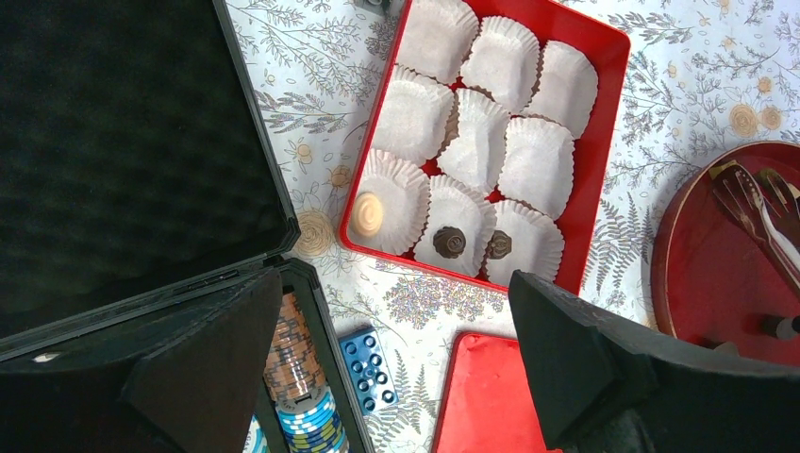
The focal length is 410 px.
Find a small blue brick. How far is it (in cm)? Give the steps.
Location: (365, 359)
Edge pixels: (355, 331), (381, 408)
Apparent size = √((381 − 355)² + (408 − 331)²) = 81 px
Physical size ≈ 6.6 cm
Distance from the camera = focal length × physical size / apparent size = 410 × 6.6 / 81 = 33.4 cm
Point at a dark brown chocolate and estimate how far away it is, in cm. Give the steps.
Location: (448, 238)
Edge pixels: (433, 242), (465, 242)
Apparent size = 465 − 433 = 32 px
Physical size ≈ 2.8 cm
Distance from the camera = focal length × physical size / apparent size = 410 × 2.8 / 32 = 35.9 cm
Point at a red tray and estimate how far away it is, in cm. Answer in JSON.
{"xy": [559, 24], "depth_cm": 36.8}
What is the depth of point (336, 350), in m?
0.295
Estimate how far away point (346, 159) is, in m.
0.357
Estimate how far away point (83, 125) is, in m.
0.218
